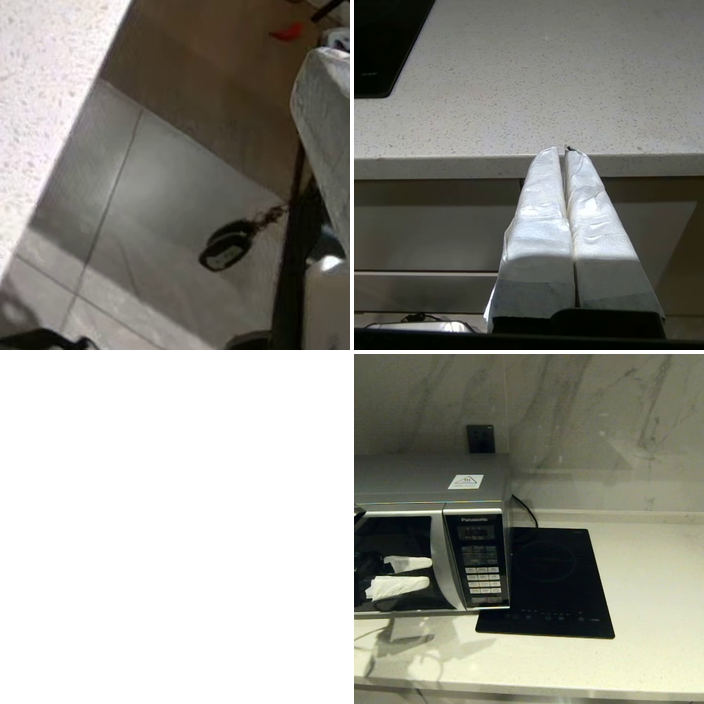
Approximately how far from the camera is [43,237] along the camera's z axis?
4.514 ft

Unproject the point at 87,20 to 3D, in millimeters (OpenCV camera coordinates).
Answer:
(-62, -111, 521)

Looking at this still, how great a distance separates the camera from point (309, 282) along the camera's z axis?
57.1cm

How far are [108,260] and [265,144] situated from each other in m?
0.675

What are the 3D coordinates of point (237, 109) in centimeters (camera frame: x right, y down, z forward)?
(15.2, -17.1, 198.5)

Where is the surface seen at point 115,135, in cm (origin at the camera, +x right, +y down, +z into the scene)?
(-13.5, -8.8, 165.3)

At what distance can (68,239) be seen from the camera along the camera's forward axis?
1.424 meters

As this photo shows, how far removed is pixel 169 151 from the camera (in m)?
1.747

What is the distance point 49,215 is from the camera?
1.416 metres

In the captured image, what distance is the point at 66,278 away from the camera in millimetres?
1375

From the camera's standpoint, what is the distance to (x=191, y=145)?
1802mm

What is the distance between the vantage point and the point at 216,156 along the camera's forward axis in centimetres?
184.3

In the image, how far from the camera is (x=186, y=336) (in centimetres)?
150.6
